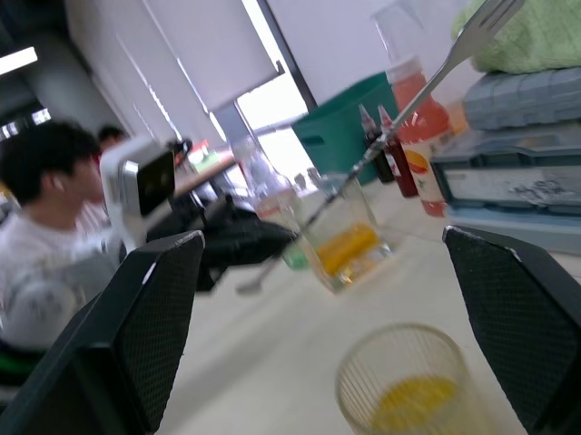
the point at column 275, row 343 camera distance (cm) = 39
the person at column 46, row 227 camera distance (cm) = 95
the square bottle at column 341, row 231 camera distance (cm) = 41
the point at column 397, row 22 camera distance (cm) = 48
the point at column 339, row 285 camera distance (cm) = 42
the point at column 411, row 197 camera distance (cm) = 54
